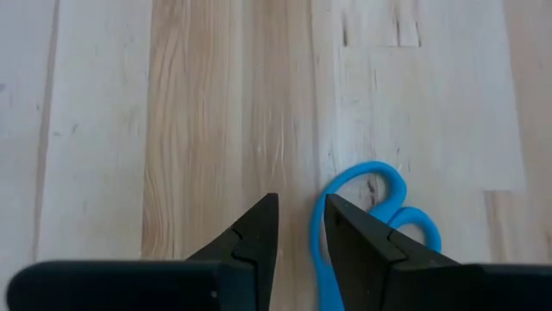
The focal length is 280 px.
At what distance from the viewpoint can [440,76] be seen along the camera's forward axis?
133 mm

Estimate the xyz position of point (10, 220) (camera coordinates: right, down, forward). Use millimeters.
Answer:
(-115, 28, 120)

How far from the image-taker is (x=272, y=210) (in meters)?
0.089

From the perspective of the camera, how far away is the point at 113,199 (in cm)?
12.2

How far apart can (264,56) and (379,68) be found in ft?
0.181

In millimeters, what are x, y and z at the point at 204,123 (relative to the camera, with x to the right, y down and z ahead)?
(-33, -15, 127)

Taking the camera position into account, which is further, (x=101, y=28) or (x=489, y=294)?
(x=101, y=28)

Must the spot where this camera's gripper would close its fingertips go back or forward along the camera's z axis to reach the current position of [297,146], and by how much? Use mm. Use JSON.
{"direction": "forward", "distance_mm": 18}

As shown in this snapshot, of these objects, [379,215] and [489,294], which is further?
[379,215]

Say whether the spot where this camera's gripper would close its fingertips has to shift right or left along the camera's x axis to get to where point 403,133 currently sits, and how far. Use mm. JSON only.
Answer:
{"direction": "right", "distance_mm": 48}

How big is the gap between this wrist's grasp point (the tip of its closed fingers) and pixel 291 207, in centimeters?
1.5

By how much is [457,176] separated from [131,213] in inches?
5.79

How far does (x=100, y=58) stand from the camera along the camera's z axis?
13.0 cm

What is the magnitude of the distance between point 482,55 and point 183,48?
0.474ft

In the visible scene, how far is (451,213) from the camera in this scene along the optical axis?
0.409ft

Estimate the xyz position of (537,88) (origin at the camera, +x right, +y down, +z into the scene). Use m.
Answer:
(0.125, -0.033, 0.133)

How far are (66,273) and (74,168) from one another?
0.110 m

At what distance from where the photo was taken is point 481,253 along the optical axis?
123 mm

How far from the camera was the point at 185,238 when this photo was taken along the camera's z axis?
0.121 m

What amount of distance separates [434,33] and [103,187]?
171 mm

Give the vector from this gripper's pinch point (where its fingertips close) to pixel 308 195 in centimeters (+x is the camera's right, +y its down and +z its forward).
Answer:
(0.3, -0.1, 1.5)

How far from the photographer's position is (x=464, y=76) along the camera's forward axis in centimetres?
13.3

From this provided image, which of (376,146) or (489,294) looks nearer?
(489,294)

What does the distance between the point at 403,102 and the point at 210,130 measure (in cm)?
9.1

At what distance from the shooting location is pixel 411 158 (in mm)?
127
